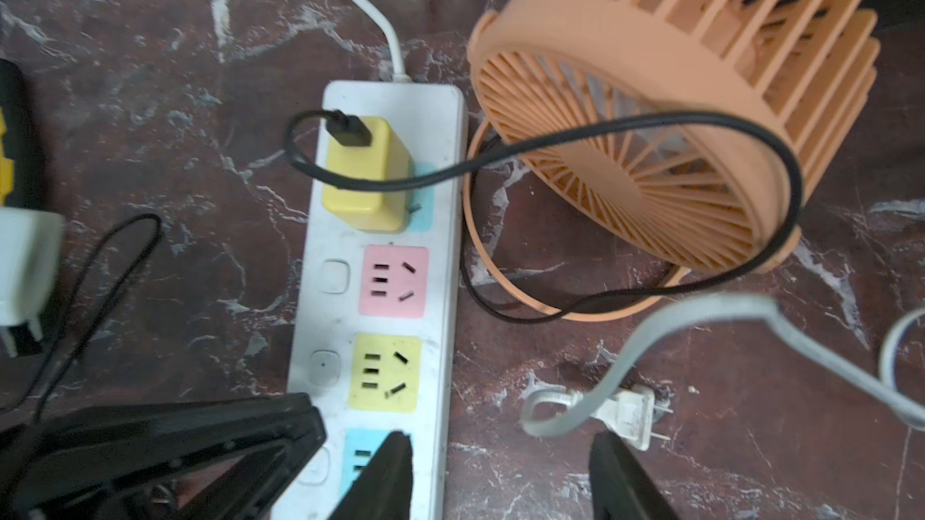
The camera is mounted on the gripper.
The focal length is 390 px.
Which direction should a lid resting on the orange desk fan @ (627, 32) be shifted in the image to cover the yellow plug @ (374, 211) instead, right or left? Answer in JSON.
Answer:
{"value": "left"}
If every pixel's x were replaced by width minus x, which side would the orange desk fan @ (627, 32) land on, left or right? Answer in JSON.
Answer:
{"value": "left"}
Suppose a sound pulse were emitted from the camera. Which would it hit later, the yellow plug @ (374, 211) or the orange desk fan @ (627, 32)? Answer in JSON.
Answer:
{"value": "the yellow plug"}
